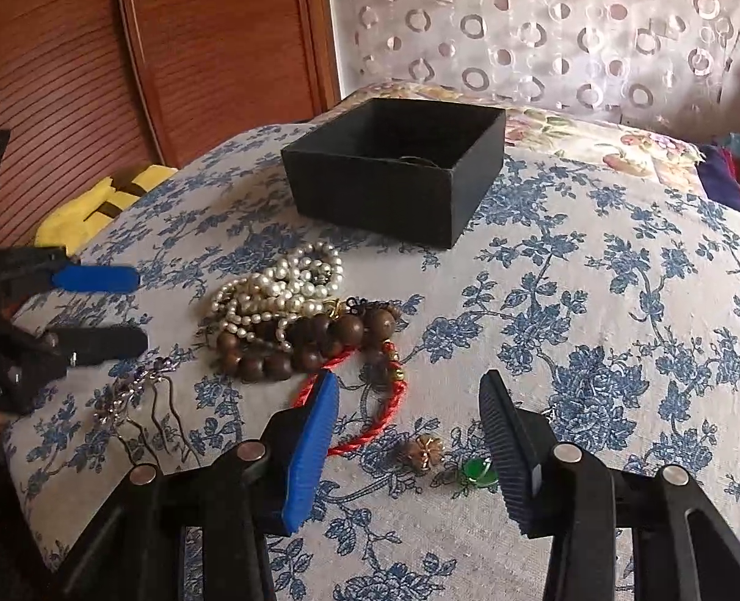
how far the black open box seen at (395, 168) from point (281, 42)
Report lengths in cm.
Answer:
Straight line: 123.2 centimeters.
Length of the straight line joining point (680, 33) and point (648, 507), in cm?
Answer:
About 218.9 centimeters, straight-line.
What's the depth to the yellow plush toy seen at (105, 205), in cm?
Answer:
Its depth is about 57.9 centimeters.
